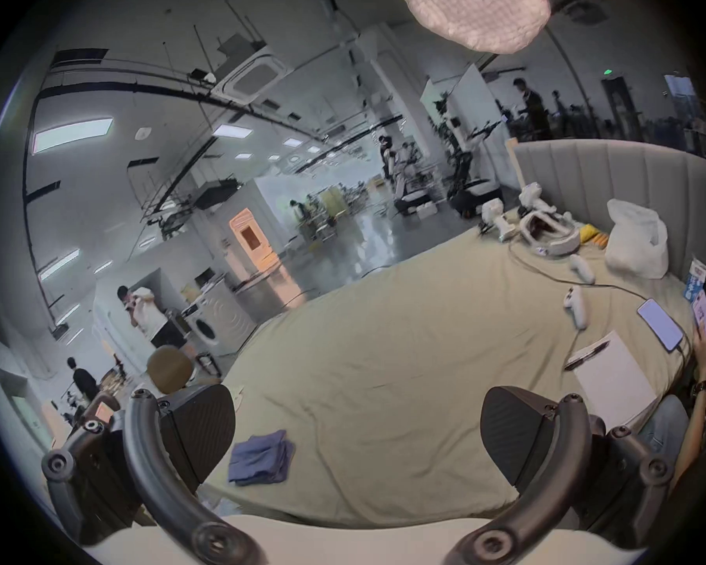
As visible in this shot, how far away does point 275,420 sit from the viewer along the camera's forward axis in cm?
63.2

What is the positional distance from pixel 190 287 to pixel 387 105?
7083 mm

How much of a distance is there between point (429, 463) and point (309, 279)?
3641 millimetres

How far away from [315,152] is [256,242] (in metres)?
3.737

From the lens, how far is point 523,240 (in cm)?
75.5

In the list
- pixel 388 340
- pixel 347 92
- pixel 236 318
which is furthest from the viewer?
pixel 347 92

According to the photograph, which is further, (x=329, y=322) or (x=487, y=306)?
(x=329, y=322)

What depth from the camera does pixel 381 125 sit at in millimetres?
5894

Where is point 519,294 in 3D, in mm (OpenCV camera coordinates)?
(513, 41, 560)

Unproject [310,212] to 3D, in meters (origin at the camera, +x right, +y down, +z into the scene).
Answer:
(-1.364, -2.242, 6.816)

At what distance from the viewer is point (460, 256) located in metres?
0.936

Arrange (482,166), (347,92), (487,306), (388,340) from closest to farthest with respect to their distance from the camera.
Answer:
1. (487,306)
2. (388,340)
3. (482,166)
4. (347,92)

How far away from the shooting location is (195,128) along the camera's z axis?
4.153m

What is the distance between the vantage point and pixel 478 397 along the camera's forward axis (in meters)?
0.397

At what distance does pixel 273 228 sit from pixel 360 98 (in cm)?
537.3

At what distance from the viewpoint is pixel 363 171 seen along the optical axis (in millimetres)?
6785

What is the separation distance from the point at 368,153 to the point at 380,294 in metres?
7.017

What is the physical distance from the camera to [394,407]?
1.622 feet

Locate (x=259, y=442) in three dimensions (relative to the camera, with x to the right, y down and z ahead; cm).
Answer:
(-28.7, 48.3, 52.3)

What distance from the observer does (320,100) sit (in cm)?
596.4

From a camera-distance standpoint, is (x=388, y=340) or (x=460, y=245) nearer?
(x=388, y=340)

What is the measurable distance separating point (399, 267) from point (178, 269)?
7.490 m

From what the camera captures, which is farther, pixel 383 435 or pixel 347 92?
pixel 347 92
